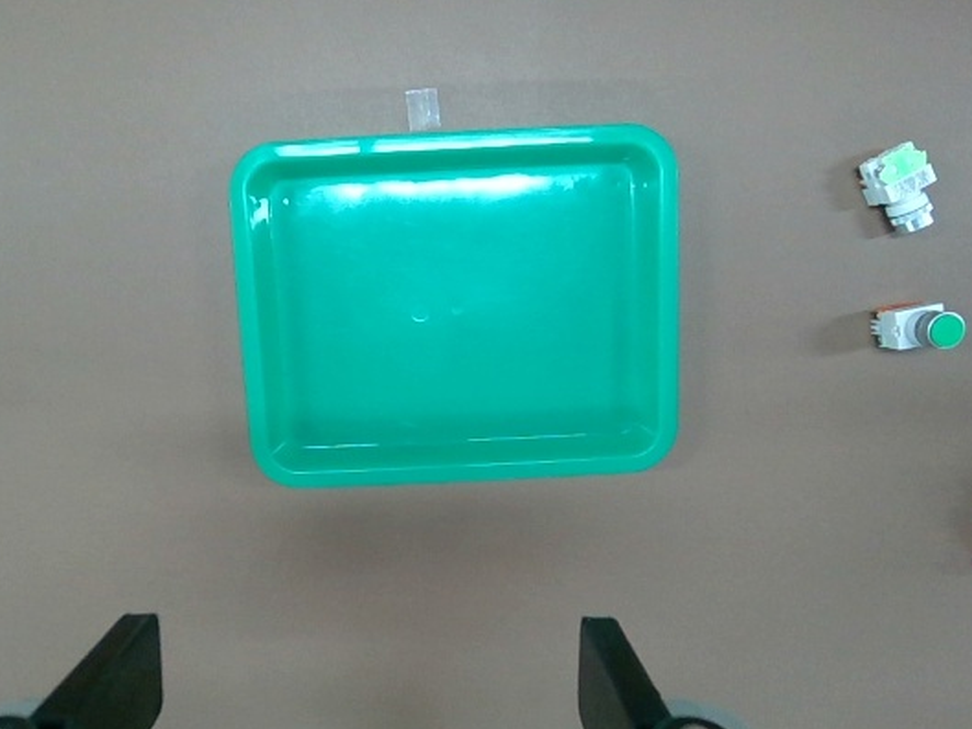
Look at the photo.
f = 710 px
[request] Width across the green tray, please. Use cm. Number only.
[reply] 33.1
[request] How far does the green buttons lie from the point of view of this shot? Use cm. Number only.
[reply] 53.7
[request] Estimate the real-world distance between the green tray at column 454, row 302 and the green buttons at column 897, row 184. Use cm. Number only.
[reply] 34.8
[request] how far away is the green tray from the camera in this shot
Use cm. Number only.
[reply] 56.5
